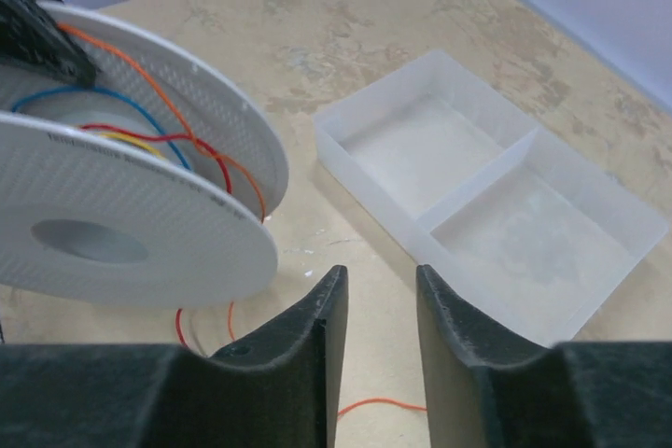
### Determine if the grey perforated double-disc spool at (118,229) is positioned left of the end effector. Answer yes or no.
Yes

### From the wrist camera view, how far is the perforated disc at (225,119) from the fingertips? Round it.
14 cm

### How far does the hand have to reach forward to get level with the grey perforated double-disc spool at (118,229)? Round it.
4 cm

